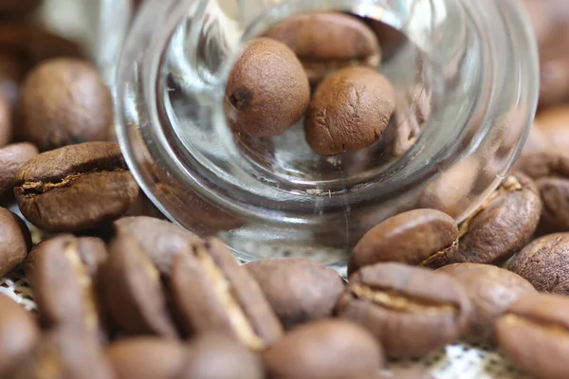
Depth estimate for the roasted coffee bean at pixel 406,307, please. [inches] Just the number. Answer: 3.4
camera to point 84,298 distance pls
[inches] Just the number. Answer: 3.3
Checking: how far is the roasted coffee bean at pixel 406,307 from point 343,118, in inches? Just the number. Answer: 1.0
